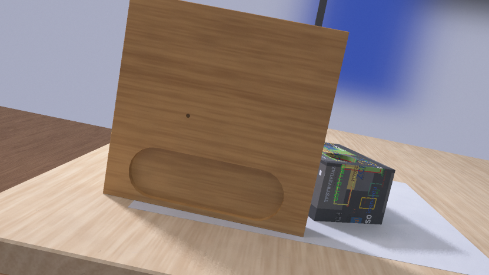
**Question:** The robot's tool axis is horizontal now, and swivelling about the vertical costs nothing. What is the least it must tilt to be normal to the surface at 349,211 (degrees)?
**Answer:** 0

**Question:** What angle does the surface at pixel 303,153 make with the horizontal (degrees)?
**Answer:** 90

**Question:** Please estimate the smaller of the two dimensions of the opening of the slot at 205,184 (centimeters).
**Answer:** 5.4

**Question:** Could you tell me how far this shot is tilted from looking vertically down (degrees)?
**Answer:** 80

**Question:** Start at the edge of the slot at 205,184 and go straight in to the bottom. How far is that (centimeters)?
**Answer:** 0.8

